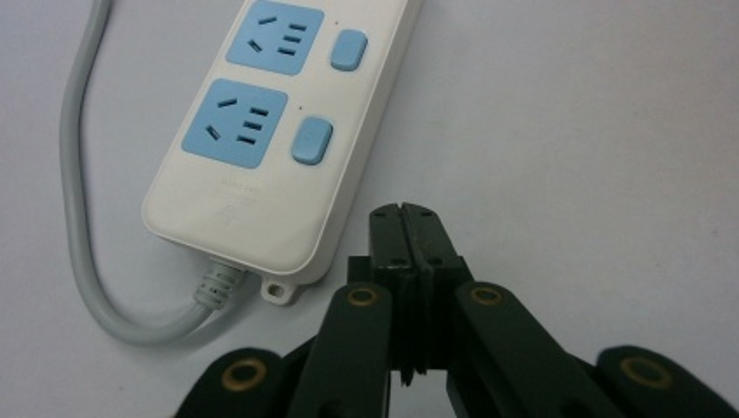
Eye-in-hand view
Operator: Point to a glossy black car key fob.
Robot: I can't see the glossy black car key fob here.
Operator: what is distance of the power strip near <271, 131> to the camera
Give it in mm. Answer in a sentence.
Robot: It's roughly 143mm from the lens.
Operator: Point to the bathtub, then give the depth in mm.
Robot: The camera can't see the bathtub from here.
Operator: Estimate depth: the spot at pixel <528, 277>. Give it in mm. Tell me briefly.
Robot: About 147mm from the camera.
